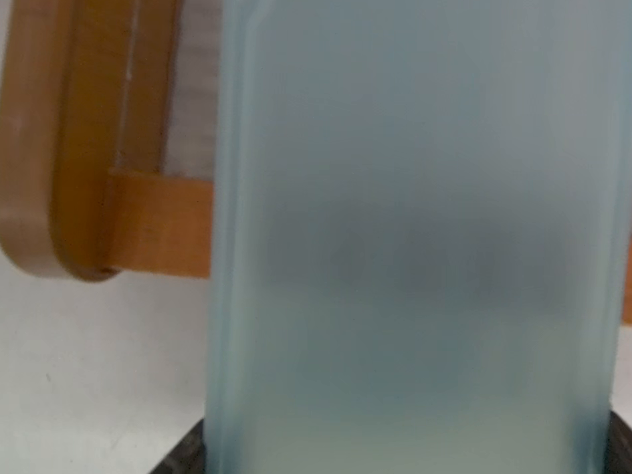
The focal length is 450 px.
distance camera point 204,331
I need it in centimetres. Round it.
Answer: 12 cm
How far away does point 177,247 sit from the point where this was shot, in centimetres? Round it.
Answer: 10 cm
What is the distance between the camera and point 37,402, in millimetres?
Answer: 131 mm
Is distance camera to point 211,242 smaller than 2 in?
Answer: no
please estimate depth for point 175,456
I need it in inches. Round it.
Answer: 4 in
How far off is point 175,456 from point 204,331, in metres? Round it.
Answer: 0.04 m
